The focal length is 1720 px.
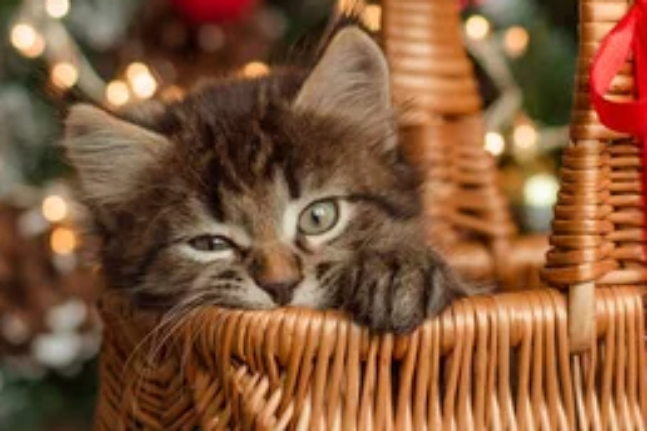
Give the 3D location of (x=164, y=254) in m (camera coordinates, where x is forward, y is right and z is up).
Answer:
(1.36, -0.12, -0.03)

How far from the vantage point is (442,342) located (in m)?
1.19

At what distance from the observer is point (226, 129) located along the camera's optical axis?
53.7 inches

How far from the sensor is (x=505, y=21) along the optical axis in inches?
89.6

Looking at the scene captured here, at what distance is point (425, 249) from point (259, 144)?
0.17 m

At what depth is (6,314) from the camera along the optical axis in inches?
85.8

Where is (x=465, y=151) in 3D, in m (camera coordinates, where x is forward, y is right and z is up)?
(1.63, 0.13, 0.06)

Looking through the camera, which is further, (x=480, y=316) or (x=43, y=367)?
(x=43, y=367)

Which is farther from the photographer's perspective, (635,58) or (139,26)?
(139,26)

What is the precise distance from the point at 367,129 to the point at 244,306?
0.20m

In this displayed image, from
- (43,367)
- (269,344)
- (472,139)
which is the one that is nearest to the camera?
(269,344)

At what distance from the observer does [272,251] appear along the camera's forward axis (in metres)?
1.32

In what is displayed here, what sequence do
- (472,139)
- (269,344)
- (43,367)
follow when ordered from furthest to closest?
(43,367) > (472,139) > (269,344)

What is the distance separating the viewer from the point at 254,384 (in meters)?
1.18

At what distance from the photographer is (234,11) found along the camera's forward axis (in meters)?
2.18

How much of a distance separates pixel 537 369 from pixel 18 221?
1.15 meters

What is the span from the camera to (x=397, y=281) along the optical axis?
1194 mm

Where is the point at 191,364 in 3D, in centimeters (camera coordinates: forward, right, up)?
(123, -9, -11)

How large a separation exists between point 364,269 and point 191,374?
15cm

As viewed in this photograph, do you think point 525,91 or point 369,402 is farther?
point 525,91

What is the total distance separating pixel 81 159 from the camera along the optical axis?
1.39 meters

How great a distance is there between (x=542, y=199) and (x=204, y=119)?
0.91 meters

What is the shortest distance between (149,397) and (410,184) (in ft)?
0.96
